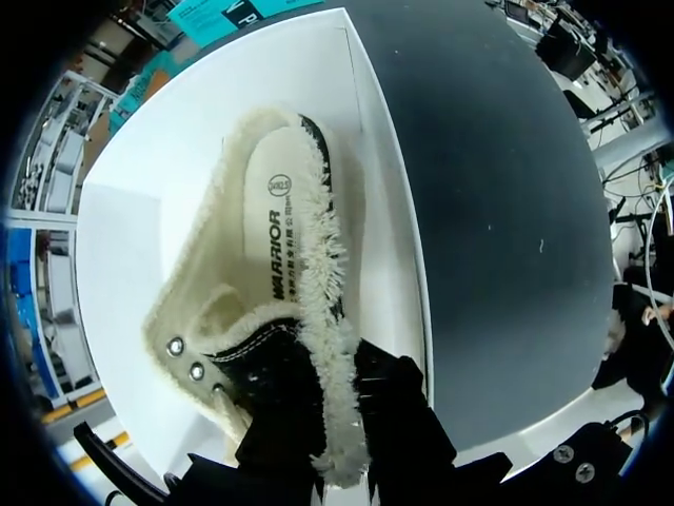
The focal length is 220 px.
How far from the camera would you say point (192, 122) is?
0.741 feet

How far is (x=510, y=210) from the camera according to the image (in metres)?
0.17

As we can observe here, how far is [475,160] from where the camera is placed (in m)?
0.18

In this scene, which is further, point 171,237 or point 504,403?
point 171,237

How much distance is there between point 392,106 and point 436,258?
0.16 meters

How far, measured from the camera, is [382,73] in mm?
191

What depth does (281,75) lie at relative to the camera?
0.681 feet

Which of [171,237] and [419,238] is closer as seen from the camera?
[419,238]

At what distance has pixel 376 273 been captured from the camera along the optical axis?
191 mm

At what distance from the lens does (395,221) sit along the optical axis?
18.9 cm

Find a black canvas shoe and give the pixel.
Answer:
(264, 349)

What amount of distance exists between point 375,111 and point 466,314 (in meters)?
0.22

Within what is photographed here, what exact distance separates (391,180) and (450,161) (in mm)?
65

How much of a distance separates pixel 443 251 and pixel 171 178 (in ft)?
1.14

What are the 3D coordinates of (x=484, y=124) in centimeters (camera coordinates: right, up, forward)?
(15.7, 14.8, 17.6)

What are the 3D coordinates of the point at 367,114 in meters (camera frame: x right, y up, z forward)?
(0.025, 0.148, 0.193)

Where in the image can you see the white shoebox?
(126, 265)

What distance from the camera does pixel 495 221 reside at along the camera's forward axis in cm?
17.8
